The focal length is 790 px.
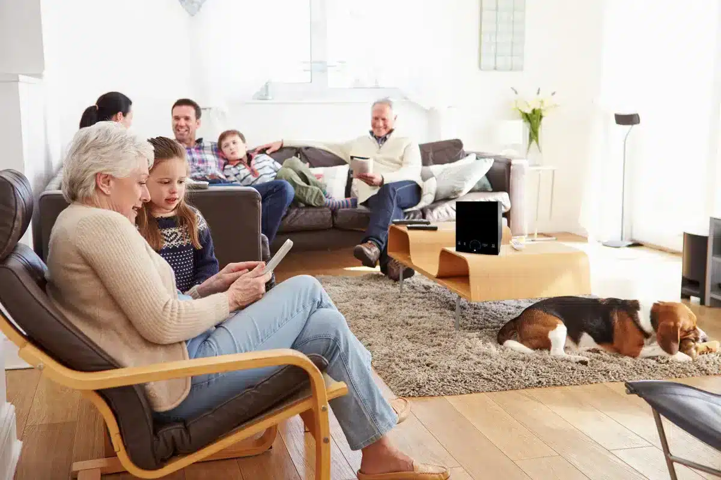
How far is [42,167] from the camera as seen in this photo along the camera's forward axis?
3941 mm

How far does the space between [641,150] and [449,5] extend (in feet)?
6.94

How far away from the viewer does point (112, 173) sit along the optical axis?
6.36ft

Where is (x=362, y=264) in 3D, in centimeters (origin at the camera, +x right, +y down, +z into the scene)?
(1, 18, 586)

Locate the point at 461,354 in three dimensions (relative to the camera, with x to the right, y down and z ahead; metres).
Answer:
(0.44, 0.50, 3.49)

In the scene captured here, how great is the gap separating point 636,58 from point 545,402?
4676 millimetres

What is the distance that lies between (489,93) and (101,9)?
3.41m

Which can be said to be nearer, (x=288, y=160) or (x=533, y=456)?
(x=533, y=456)

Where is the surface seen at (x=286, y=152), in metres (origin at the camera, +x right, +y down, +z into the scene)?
(-0.57, -0.68, 6.09)

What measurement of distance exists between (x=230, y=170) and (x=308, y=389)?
3721 millimetres

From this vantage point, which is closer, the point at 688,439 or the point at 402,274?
the point at 688,439

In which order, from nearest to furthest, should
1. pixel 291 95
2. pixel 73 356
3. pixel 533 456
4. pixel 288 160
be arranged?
1. pixel 73 356
2. pixel 533 456
3. pixel 288 160
4. pixel 291 95

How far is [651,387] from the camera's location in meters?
2.03

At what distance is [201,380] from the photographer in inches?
77.7

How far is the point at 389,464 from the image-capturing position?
226 centimetres

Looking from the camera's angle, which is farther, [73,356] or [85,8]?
[85,8]

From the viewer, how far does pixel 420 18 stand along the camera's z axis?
7078 millimetres

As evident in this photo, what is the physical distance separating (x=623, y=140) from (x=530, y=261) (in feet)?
11.9

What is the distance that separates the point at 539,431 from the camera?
2729 millimetres

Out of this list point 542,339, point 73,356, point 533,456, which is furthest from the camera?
point 542,339

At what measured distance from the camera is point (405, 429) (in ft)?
9.04

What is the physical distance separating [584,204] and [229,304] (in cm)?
552

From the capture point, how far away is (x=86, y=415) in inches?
114
